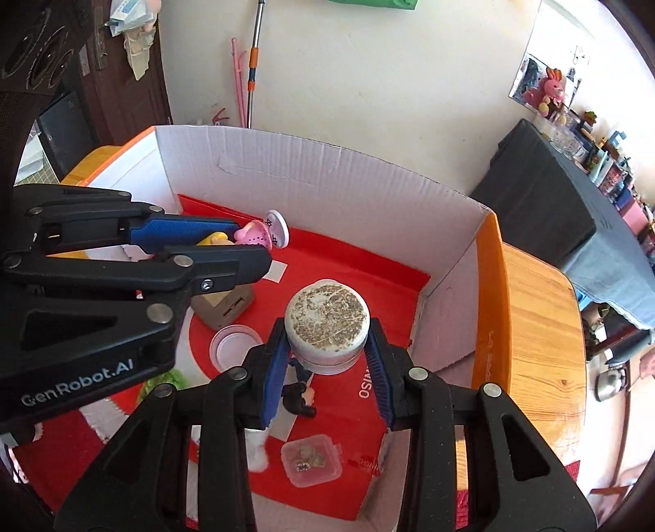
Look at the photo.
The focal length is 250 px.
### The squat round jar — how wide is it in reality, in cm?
3.3 cm.

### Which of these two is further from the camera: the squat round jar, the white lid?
The white lid.

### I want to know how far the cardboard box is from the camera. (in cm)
16.2 cm.

